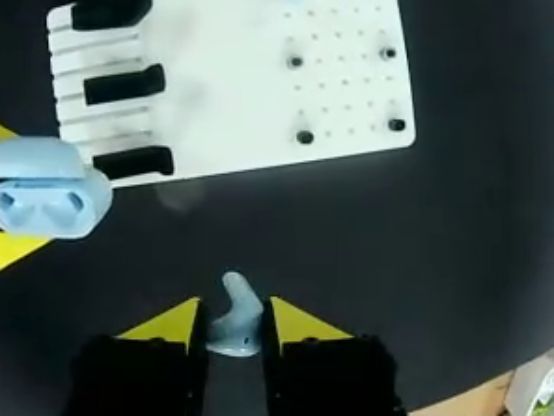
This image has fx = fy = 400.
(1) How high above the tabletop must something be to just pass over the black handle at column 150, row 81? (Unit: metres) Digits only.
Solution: 0.04
